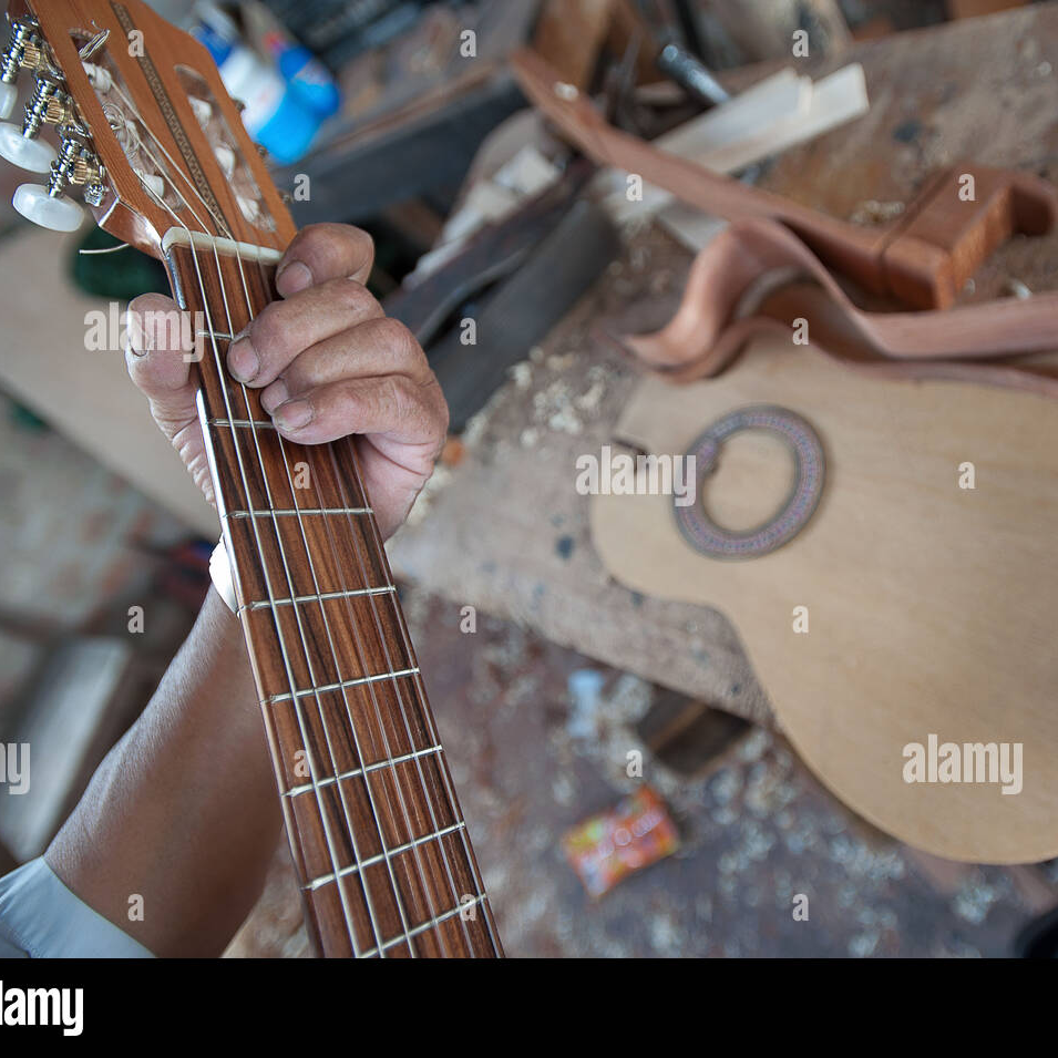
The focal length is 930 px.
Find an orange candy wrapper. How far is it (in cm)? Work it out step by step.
Position in the image: (620, 841)
Edges: (574, 869), (668, 813)
Apparent span = √((668 − 574)² + (869 − 813)²) = 109 px
Physical span ≈ 9.3 cm
Depth = focal length × physical span / apparent span = 930 × 9.3 / 109 = 79.3 cm
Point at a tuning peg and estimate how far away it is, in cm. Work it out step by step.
Position in the image: (60, 181)
Edges: (40, 225), (89, 134)
Apparent span = √((89 − 40)² + (225 − 134)²) = 103 px
Physical span ≈ 4.1 cm
Depth = focal length × physical span / apparent span = 930 × 4.1 / 103 = 37.0 cm
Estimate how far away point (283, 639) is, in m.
0.376
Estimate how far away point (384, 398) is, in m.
0.421
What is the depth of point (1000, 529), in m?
0.482
